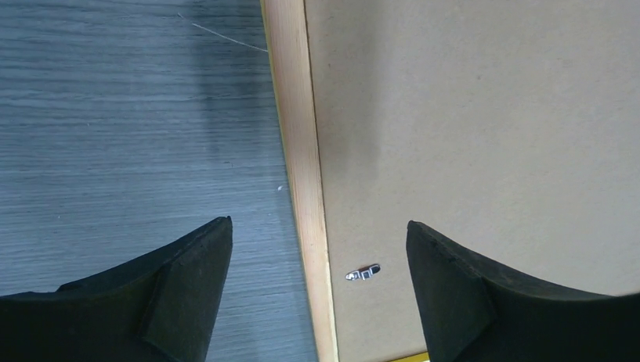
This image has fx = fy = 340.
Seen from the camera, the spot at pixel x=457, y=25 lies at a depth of fifteen centimetres.
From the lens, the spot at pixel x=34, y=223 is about seventeen centimetres away.
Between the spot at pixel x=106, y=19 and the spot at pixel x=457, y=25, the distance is fifteen centimetres.
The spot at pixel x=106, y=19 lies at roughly thirteen centimetres from the camera.
